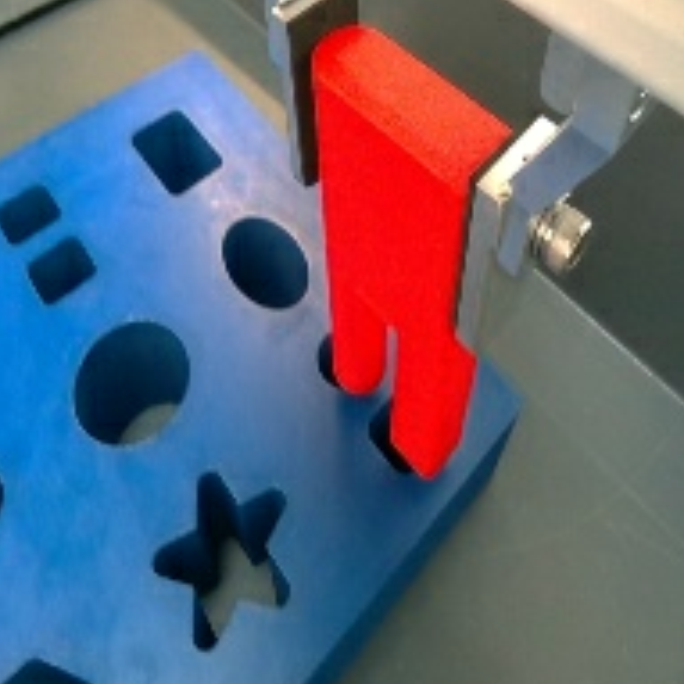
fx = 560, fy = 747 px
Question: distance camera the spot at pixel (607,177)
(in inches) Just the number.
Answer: 10.7

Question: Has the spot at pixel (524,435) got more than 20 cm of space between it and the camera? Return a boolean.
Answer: true

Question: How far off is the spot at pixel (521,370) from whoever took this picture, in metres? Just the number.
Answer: 0.286

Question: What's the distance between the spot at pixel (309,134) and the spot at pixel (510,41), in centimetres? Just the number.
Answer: 17.7

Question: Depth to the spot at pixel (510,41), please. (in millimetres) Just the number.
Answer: 279

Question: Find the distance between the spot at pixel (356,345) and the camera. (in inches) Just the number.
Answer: 7.6

